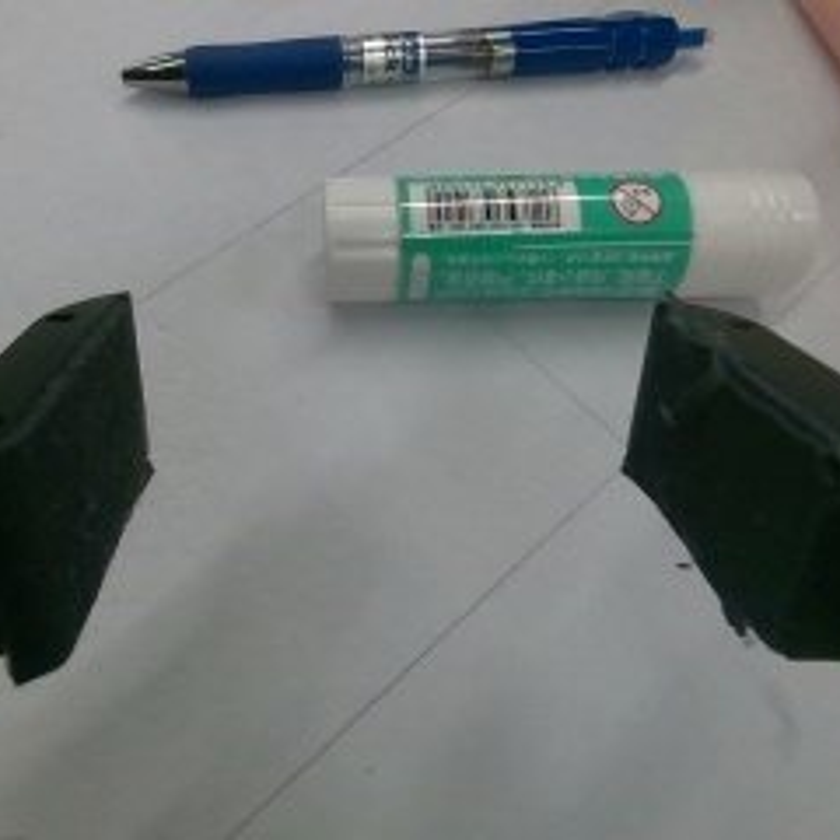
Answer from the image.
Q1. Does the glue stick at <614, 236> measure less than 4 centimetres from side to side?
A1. yes

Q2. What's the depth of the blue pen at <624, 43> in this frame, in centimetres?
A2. 19.0 centimetres

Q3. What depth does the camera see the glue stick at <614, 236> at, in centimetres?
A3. 14.5 centimetres

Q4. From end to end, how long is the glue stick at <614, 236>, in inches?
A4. 3.7 inches

